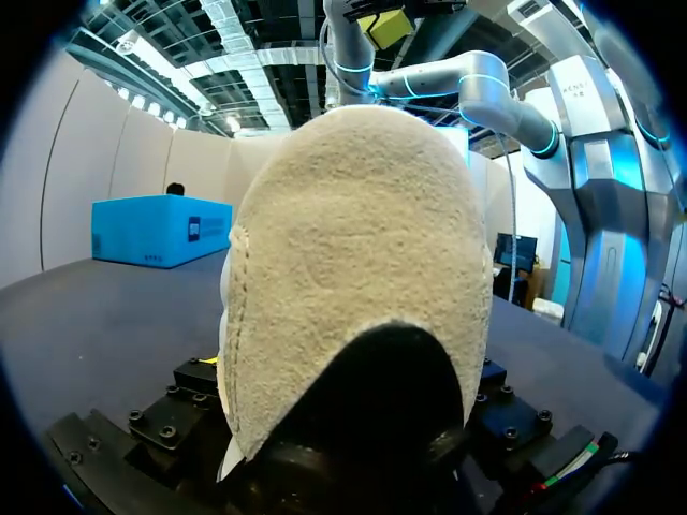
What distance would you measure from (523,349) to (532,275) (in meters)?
2.509

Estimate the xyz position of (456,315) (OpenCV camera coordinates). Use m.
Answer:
(0.029, 0.013, 0.050)

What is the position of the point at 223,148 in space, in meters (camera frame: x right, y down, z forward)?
(-1.401, -1.357, 2.190)

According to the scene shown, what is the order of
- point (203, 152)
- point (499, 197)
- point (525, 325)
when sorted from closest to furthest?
point (525, 325), point (203, 152), point (499, 197)

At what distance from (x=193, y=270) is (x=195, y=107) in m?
5.669

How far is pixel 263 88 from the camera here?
3308mm

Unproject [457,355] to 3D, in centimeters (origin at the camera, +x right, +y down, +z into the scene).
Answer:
(3.0, 2.4, 5.0)

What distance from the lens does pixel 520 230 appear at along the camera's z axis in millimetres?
2404

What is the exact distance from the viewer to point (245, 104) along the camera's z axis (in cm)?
399.6

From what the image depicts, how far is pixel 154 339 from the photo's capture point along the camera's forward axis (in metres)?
0.133

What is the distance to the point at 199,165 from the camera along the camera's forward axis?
200.9 centimetres

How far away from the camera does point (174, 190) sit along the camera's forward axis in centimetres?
158.0

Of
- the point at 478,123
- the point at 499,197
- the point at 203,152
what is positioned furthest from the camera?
the point at 499,197

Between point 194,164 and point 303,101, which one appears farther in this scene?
point 303,101

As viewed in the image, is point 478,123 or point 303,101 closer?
point 478,123

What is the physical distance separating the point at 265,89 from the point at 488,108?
4737 mm

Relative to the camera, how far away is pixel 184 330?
0.161 meters

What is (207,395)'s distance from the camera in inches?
2.52

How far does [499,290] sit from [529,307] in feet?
2.471

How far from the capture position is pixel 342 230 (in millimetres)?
50

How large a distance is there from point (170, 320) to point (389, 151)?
23.3 centimetres

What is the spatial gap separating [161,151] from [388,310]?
8.943 feet
